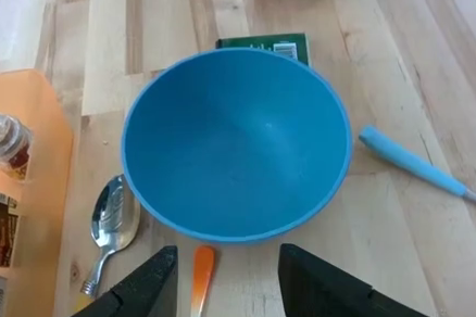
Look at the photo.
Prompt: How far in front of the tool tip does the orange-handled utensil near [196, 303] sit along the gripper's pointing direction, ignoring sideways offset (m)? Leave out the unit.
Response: 0.117

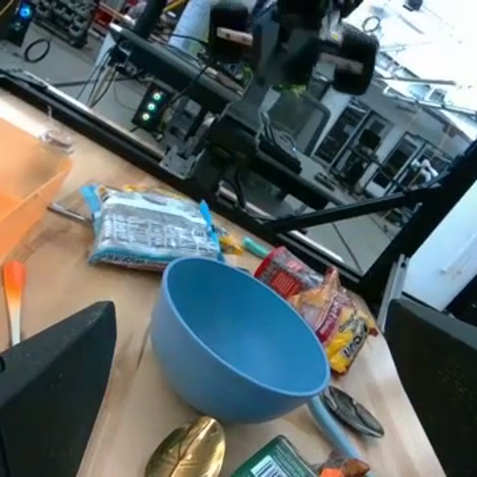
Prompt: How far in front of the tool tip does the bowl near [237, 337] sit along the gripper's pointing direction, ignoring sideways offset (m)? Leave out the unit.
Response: 0.249

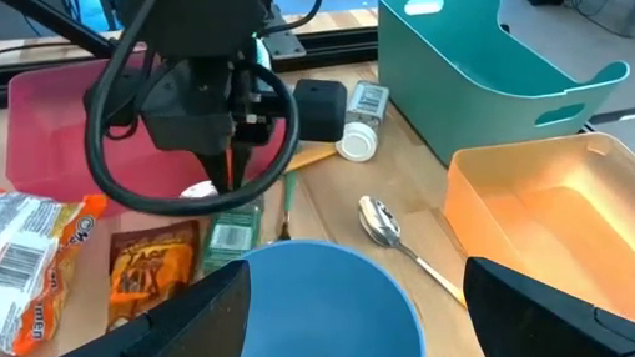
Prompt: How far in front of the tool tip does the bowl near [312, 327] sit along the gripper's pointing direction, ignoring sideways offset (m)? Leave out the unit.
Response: 0.163

